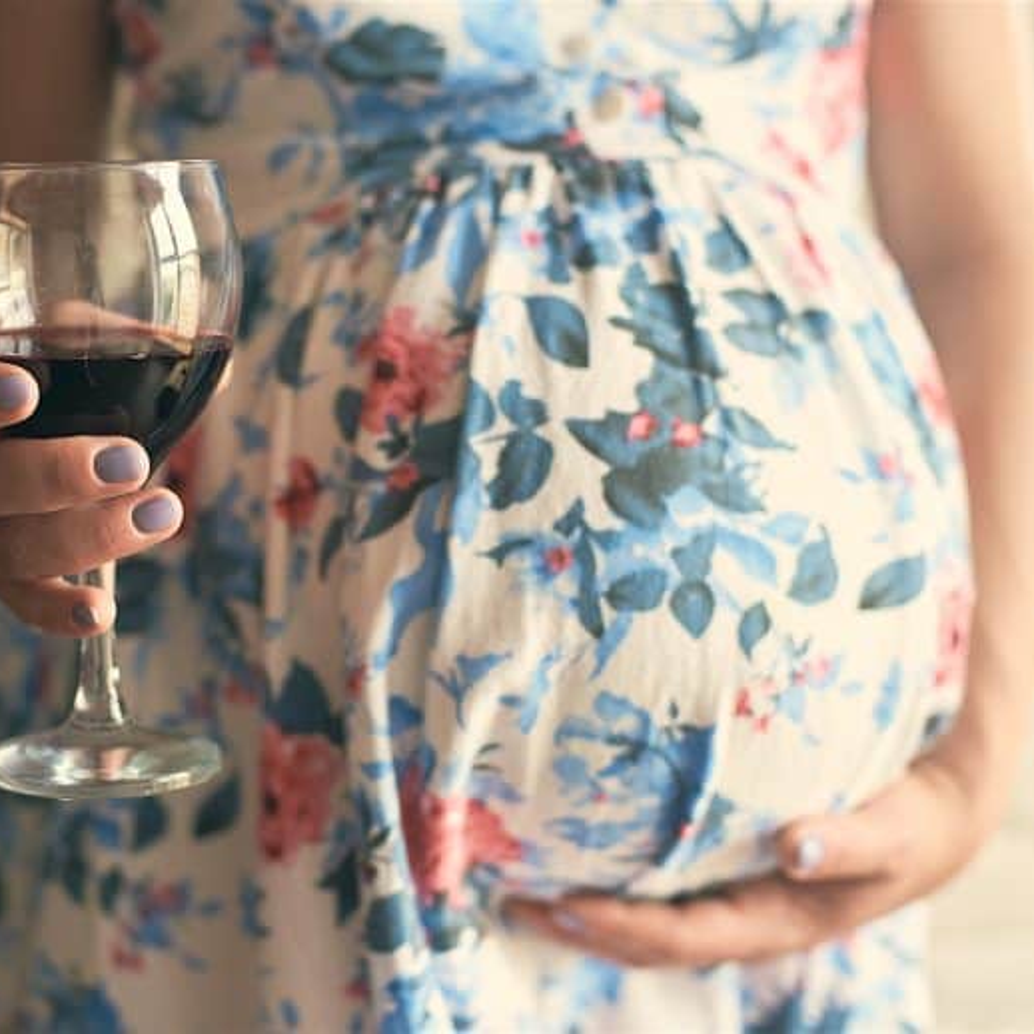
Prompt: I'd like the distance from the camera to the wine glass at <98, 372>.
Response: 831mm

